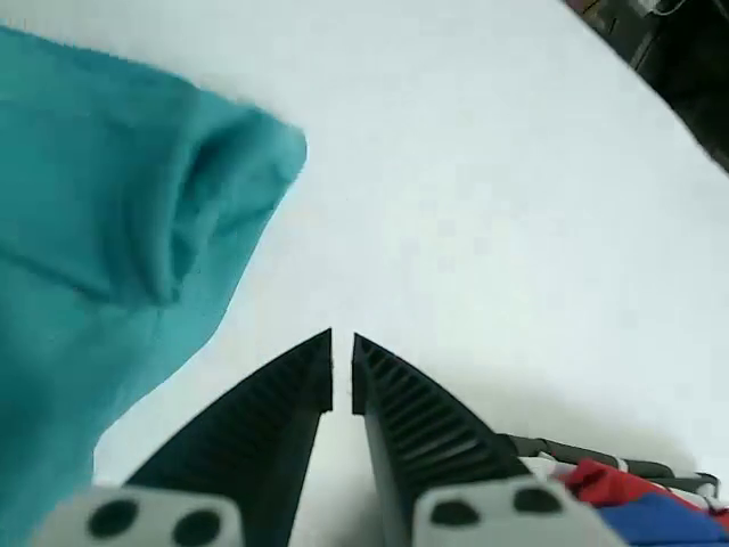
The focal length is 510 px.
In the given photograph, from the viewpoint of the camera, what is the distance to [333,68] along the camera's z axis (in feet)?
0.739

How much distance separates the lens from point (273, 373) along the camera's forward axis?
11.6cm

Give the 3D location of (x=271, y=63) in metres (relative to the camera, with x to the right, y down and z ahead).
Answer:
(-0.044, -0.088, 0.215)

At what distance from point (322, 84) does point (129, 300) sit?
0.388 feet

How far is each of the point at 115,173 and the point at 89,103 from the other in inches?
1.11

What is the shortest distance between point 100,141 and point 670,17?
167.7 cm

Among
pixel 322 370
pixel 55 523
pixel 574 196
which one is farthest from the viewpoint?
pixel 574 196

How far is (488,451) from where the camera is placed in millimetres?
90

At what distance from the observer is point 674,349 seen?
273 mm

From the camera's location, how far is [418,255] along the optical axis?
0.739 ft

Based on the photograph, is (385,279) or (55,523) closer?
(55,523)

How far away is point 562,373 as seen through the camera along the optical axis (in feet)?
0.798

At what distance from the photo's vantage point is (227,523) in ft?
0.233

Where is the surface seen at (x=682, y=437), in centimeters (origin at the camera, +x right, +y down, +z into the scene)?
(15.8, 8.4, 26.5)

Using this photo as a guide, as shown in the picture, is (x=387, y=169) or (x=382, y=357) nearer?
(x=382, y=357)

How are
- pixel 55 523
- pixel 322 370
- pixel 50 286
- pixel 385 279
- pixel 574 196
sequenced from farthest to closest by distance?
pixel 574 196 > pixel 385 279 > pixel 50 286 > pixel 322 370 > pixel 55 523

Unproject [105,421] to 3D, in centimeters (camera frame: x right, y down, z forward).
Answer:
(-8.9, 4.8, 17.0)

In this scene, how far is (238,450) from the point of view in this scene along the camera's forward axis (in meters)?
0.090

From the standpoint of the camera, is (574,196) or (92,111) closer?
(92,111)

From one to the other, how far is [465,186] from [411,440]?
6.56 inches

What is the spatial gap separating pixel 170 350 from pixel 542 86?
0.221 meters

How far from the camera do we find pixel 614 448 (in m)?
0.247

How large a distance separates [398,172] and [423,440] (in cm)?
15.4
